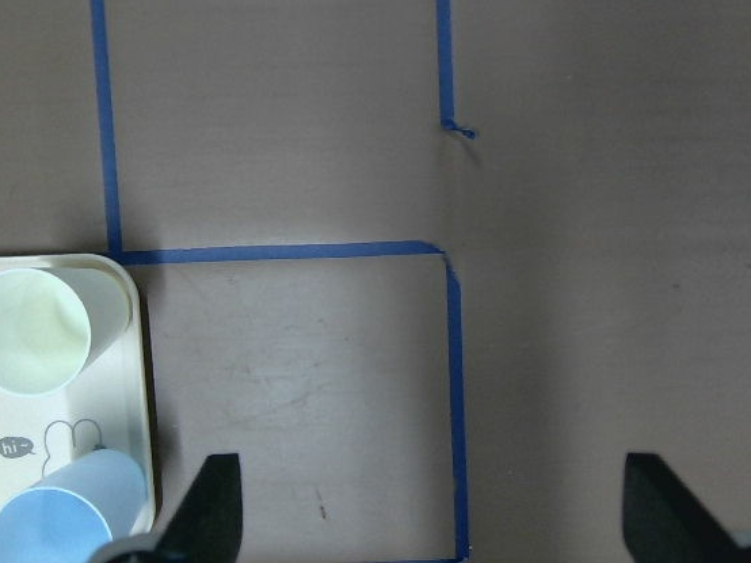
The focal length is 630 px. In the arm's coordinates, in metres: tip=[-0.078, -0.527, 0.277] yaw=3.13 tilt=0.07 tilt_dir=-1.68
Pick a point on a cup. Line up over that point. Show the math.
Cup: pixel (38, 324)
Spot straight below the gripper: (408, 301)
Offset right in the picture ≈ -0.267 m
Offset up in the picture ≈ -0.010 m
Picture right, in the arm's axes = (cos(yaw), sin(yaw)) = (cos(3.13), sin(3.13)) = (-1.000, 0.012)
Picture up, in the arm's axes = (-sin(yaw), cos(yaw)) = (-0.012, -1.000)
Move = offset right * picture right + offset up * picture up = -0.267 * (-1.000, 0.012) + (-0.010) * (-0.012, -1.000) = (0.267, 0.007) m
Target = tip + move = (-0.078, -0.527) + (0.267, 0.007) = (0.189, -0.520) m
Distance to move = sqrt(0.267^2 + 0.007^2) = 0.267 m
Lined up before the move (within 0.02 m)? 0.267 >= 0.02, so no
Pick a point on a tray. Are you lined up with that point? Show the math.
Tray: pixel (11, 440)
Spot straight below the gripper: (408, 301)
Offset right in the picture ≈ -0.296 m
Offset up in the picture ≈ -0.097 m
Picture right, in the arm's axes = (cos(yaw), sin(yaw)) = (cos(3.13), sin(3.13)) = (-1.000, 0.012)
Picture up, in the arm's axes = (-sin(yaw), cos(yaw)) = (-0.012, -1.000)
Move = offset right * picture right + offset up * picture up = -0.296 * (-1.000, 0.012) + (-0.097) * (-0.012, -1.000) = (0.297, 0.093) m
Target = tip + move = (-0.078, -0.527) + (0.297, 0.093) = (0.219, -0.434) m
Distance to move = sqrt(0.297^2 + 0.093^2) = 0.311 m
Lined up (within 0.02 m)? 0.311 >= 0.02, so no
